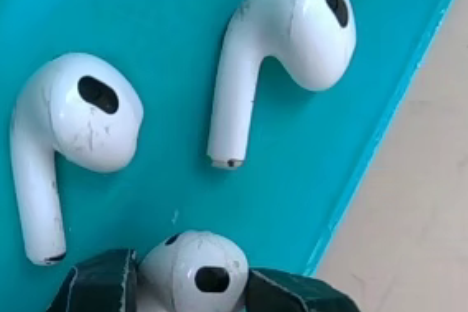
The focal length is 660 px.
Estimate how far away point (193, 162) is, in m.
0.11
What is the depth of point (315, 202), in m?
0.12
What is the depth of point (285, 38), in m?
0.10
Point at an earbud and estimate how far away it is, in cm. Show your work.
Location: (79, 109)
Endpoints: (18, 207), (114, 69)
Apparent size = √((114 - 18)² + (207 - 69)²) = 168 px
Real size ≈ 2.4 cm
Distance = focal length · real size / apparent size = 660 · 2.4 / 168 = 9.4 cm
